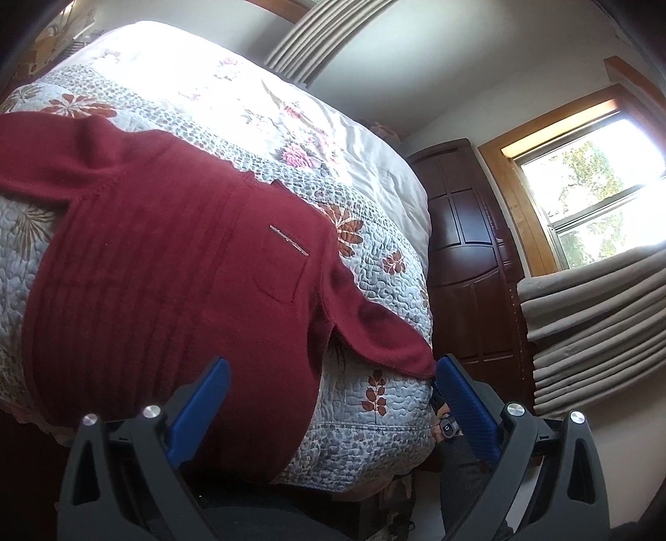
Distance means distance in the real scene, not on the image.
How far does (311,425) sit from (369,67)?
2.08 m

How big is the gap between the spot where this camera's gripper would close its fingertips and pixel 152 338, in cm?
22.7

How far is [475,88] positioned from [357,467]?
242.8cm

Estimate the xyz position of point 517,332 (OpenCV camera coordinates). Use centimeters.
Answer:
(74.5, 19.7, 82.1)

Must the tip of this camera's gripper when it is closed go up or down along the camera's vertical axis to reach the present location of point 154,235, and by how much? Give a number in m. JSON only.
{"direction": "up", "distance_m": 0.094}

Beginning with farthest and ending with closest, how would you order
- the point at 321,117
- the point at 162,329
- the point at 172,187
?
the point at 321,117, the point at 172,187, the point at 162,329

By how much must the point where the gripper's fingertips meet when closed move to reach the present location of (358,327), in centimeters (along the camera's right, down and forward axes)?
(5.5, 6.2, 41.8)

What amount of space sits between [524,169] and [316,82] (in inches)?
62.32

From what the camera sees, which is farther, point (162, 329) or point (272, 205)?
point (272, 205)

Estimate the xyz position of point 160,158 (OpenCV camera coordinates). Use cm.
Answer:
(-25.8, -18.7, 28.4)

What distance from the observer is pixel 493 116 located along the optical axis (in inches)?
49.32

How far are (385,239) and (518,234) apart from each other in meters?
0.86

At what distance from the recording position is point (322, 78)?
145.3 centimetres

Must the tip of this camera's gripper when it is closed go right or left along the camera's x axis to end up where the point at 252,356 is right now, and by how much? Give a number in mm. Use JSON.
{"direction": "left", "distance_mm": 107}

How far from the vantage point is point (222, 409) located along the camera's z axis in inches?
10.93

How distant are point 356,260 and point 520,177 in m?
1.29

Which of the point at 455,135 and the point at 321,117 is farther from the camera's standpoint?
the point at 455,135

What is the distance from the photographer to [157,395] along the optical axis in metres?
0.22

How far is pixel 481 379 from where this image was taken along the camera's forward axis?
845 millimetres

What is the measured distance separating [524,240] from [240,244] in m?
1.25

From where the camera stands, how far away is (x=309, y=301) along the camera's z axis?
0.44 metres

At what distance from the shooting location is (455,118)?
5.062 feet

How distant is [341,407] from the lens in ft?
1.61

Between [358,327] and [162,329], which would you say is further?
[358,327]

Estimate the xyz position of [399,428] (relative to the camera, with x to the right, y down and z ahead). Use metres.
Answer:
(0.153, 0.332, 0.502)

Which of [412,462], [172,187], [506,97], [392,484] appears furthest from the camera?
[506,97]

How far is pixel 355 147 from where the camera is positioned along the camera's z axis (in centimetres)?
108.0
